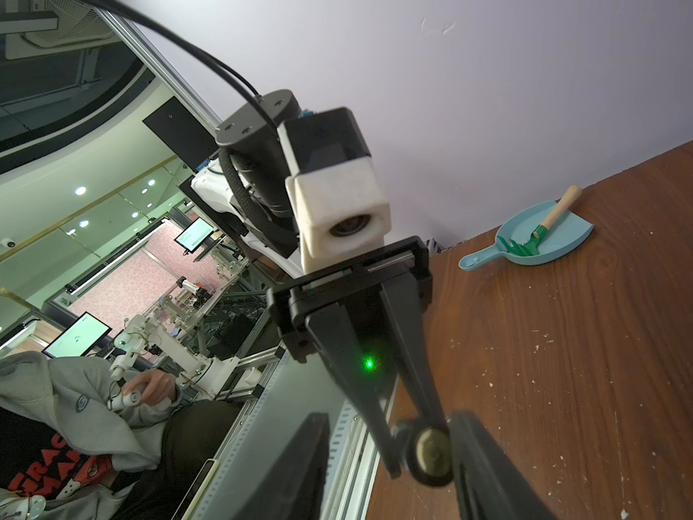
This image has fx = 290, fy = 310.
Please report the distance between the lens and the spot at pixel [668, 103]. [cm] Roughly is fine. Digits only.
40
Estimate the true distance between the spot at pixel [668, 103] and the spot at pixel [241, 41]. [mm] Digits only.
746
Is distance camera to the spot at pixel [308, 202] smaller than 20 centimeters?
Yes.
